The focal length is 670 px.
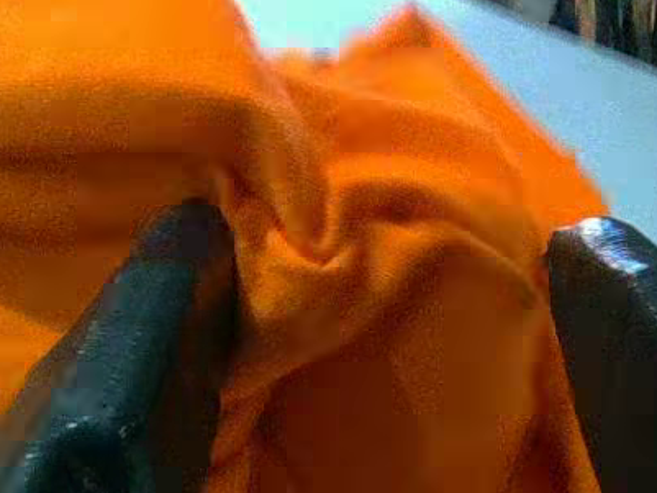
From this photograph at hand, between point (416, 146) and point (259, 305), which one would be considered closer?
point (259, 305)

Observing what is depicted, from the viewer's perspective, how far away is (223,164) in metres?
0.091

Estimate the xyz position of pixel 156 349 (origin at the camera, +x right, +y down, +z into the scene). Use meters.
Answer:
(-0.017, 0.010, 0.065)

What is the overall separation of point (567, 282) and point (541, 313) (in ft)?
0.048

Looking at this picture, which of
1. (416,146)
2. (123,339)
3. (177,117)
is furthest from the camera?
(416,146)

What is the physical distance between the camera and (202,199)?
0.291ft

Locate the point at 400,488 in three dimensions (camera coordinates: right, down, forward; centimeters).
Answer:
(1.1, 3.8, 10.5)

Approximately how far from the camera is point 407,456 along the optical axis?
10.4 centimetres

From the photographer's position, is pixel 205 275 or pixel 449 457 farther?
pixel 449 457

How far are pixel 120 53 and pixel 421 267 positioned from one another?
0.051 meters

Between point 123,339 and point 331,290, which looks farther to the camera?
point 331,290

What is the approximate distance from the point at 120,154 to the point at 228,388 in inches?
1.39

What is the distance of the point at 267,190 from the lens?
0.294 ft

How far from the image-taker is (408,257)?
0.094 m

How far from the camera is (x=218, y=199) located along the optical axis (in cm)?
9.1

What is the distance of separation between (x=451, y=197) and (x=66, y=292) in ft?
0.192

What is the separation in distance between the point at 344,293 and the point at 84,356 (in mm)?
36

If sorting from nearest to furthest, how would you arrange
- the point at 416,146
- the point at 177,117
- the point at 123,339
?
the point at 123,339, the point at 177,117, the point at 416,146

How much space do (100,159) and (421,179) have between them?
0.154 ft

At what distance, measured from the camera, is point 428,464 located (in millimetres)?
104

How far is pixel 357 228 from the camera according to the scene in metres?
0.095

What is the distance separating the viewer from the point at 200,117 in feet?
0.286

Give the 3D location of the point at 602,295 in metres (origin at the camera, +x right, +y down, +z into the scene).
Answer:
(0.034, 0.006, 0.081)
